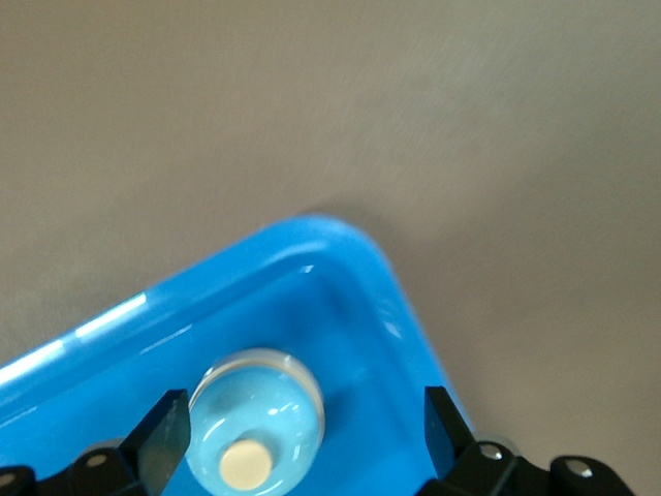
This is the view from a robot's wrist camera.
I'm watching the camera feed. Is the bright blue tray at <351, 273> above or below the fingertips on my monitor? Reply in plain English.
The bright blue tray at <351, 273> appears above the fingertips in the image.
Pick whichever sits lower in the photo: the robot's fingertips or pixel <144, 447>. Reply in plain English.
Pixel <144, 447> is lower in the photo.
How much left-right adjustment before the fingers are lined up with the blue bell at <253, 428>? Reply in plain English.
The side offset from the fingertips to the blue bell at <253, 428> works out to 0.021 m to the left.
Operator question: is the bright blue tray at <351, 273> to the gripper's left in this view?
No
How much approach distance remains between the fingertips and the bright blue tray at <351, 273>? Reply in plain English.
The approach-axis offset between the TCP and the bright blue tray at <351, 273> is 0.010 m.
